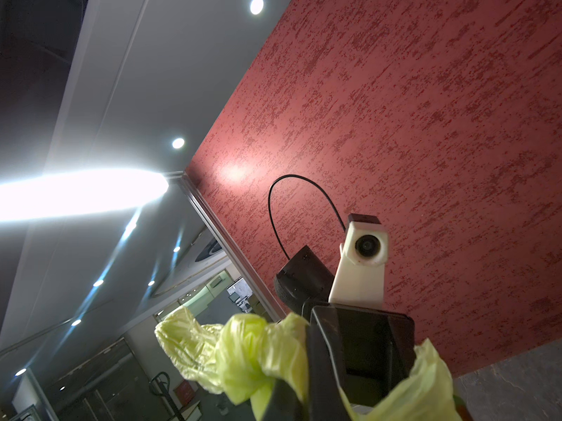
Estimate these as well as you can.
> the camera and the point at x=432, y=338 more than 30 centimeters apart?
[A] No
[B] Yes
B
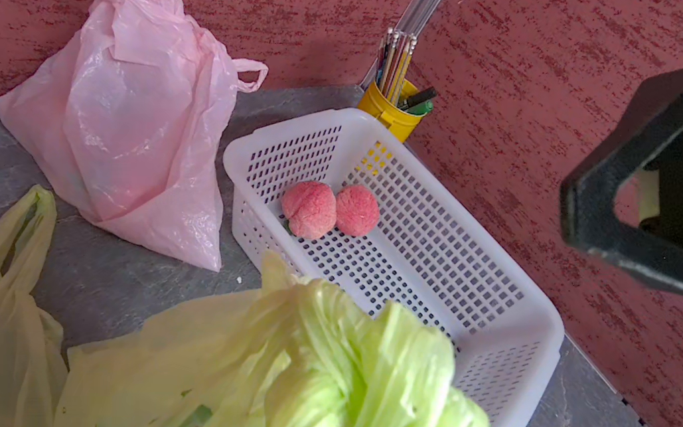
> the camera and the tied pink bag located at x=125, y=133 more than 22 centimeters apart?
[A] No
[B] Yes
B
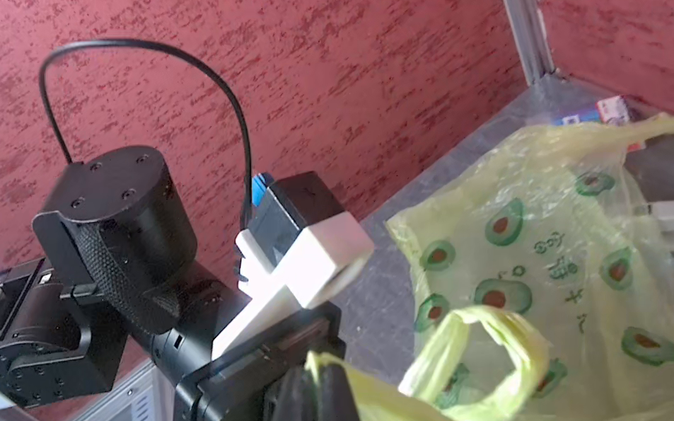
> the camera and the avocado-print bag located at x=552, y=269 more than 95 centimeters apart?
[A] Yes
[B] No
B
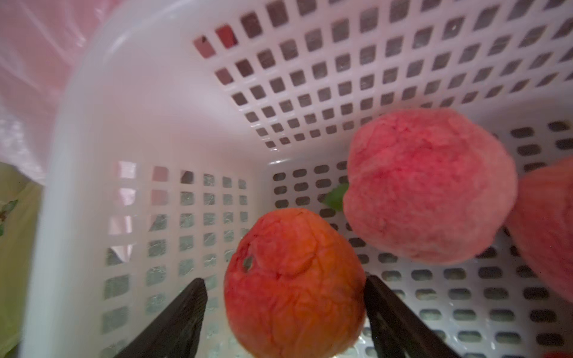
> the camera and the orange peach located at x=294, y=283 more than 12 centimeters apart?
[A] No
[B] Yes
A
